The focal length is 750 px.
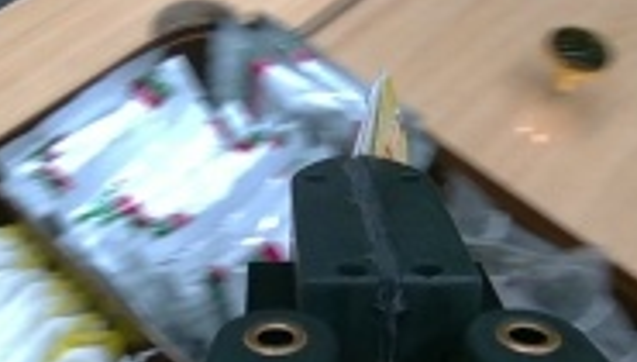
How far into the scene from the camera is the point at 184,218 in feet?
0.841

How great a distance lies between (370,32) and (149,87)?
158 mm

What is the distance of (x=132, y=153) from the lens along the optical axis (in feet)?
0.926

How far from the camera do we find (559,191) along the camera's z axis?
36.2 centimetres

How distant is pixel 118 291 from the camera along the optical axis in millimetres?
256

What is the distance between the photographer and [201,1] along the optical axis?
16.73 inches

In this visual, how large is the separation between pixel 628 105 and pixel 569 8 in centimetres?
7.8

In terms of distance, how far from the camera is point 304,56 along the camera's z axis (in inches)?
11.59

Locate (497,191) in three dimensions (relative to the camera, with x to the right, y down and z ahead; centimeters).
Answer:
(6.6, 0.4, 27.8)

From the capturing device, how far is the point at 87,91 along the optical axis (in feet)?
0.956

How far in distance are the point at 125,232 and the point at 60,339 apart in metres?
0.044

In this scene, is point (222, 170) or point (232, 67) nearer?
point (222, 170)

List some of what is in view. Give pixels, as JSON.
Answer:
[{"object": "yellow-edged packet", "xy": [377, 125]}]

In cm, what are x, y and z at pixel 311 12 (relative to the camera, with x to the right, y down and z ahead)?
(-0.4, -9.4, 42.8)

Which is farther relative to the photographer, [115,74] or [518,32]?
[518,32]

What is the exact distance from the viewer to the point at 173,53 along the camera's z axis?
12.56 inches

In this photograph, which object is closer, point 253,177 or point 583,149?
point 253,177
